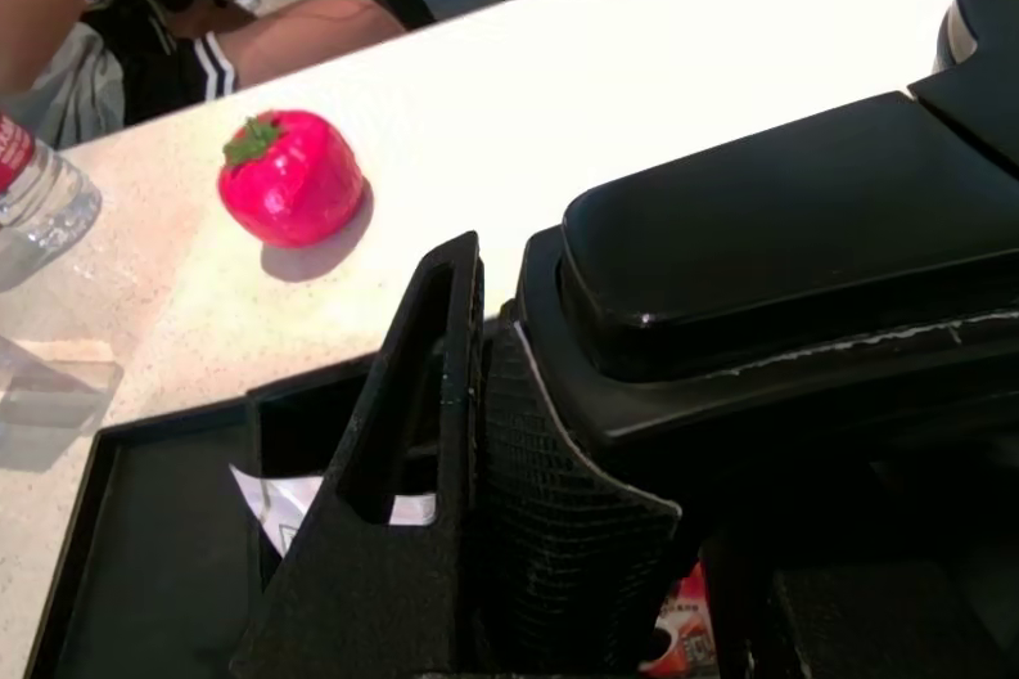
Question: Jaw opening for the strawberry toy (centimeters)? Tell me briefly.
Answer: About 7.8 centimeters, judging by the image.

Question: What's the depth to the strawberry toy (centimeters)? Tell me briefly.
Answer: Maybe 43.8 centimeters.

